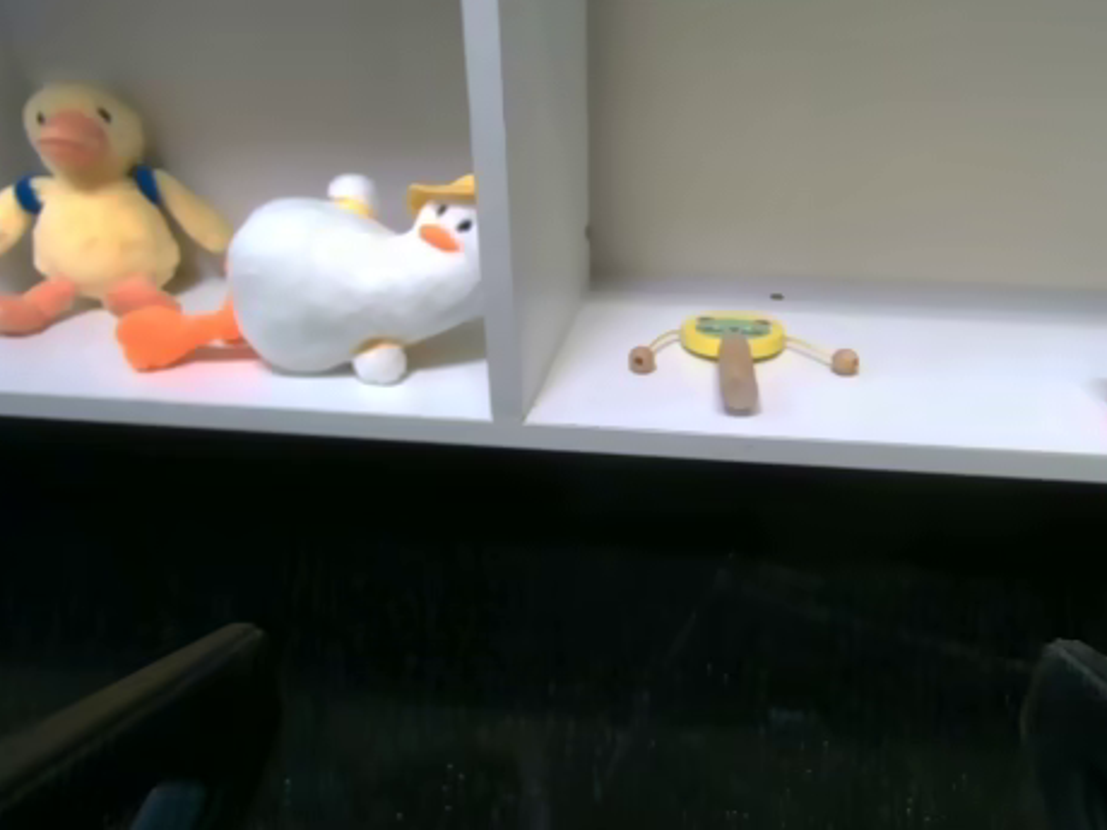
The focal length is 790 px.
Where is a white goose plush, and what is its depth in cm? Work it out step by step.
Position in the image: (350, 289)
Endpoints: (299, 198), (299, 371)
Span in the image = 371 - 198 = 173 px
Real span ≈ 7.4 cm
Depth = focal length * real span / span in the image = 790 * 7.4 / 173 = 33.8 cm
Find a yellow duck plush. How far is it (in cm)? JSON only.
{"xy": [104, 244], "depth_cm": 39.8}
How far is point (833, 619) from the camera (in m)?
0.346
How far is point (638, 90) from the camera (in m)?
0.421
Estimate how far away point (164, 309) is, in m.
0.359
